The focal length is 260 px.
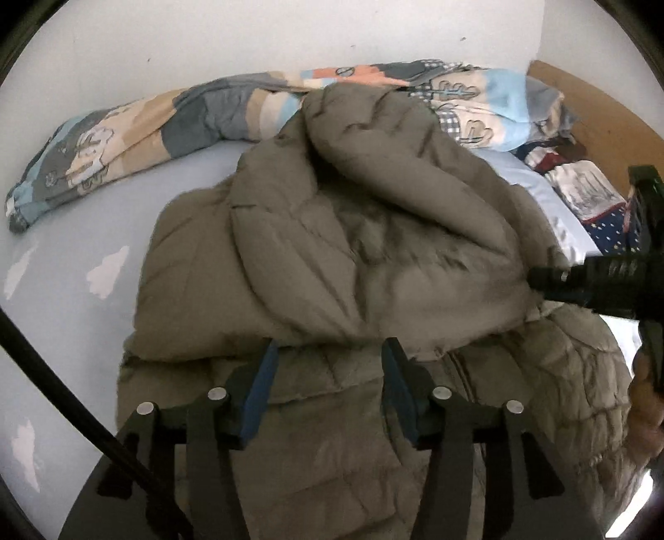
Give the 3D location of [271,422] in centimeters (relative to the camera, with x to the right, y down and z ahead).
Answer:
(-3.4, 8.4, 13.0)

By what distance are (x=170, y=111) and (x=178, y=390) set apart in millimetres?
491

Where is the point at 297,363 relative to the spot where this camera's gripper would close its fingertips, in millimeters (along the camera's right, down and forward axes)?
(-18, 13, 7)

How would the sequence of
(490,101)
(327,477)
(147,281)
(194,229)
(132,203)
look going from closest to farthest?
1. (327,477)
2. (147,281)
3. (194,229)
4. (132,203)
5. (490,101)

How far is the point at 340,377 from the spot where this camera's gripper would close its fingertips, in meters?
0.024

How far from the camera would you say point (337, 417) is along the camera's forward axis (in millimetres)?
134

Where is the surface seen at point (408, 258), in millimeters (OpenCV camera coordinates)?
(47, -11, 150)

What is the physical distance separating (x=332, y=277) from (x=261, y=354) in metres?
0.064

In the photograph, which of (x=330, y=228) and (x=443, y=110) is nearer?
(x=330, y=228)

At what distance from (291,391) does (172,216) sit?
0.181 metres

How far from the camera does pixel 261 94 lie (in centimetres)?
37.1

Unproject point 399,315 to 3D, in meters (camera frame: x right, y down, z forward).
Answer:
(0.038, 0.021, 0.139)

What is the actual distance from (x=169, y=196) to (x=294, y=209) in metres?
0.299

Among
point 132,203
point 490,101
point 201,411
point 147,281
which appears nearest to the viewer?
point 201,411

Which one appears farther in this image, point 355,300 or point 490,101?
point 490,101

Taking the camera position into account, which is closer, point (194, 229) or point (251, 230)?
point (251, 230)

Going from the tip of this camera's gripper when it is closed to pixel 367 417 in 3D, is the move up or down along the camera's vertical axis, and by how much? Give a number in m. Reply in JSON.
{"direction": "down", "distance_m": 0.048}

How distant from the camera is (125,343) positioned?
0.146m

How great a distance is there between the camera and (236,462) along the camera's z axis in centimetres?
11.4

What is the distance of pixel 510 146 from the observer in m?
0.462

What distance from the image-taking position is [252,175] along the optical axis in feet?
0.570

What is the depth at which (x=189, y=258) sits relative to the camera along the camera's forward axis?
0.522 ft

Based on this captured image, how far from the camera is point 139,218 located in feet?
0.987

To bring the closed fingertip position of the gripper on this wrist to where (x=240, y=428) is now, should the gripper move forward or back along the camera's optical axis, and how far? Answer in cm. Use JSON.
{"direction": "back", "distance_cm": 6.9}

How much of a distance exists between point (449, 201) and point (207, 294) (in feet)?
0.547

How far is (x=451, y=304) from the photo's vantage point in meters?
0.148

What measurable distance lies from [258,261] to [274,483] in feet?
0.431
